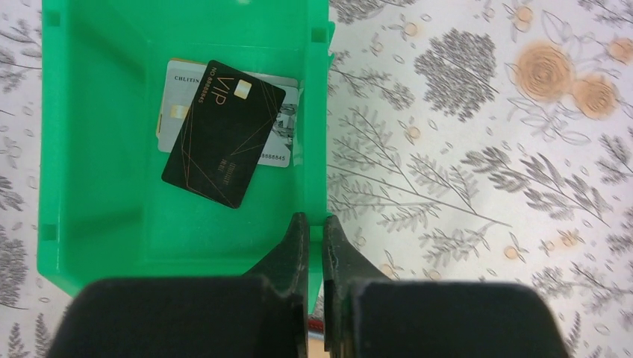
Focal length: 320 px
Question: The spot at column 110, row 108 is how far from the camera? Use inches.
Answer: 6.6

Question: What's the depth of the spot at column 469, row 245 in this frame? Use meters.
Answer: 0.223

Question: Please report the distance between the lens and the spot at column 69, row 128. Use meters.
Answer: 0.139

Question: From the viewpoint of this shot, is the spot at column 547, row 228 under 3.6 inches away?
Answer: no

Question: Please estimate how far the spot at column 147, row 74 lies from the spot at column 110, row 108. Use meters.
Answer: 0.047

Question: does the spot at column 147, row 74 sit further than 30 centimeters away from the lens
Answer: no

